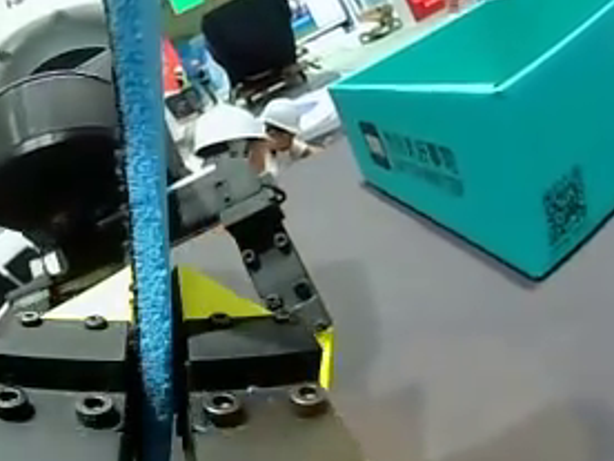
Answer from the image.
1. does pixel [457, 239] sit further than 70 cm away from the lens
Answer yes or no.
no
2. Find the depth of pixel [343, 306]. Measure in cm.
roughly 40.8 cm
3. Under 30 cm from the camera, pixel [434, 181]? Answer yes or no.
no
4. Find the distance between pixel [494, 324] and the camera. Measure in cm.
roughly 30.3 cm
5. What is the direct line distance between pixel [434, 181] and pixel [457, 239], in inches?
roughly 2.2 in
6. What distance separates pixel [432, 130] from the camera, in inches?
roughly 14.4 in
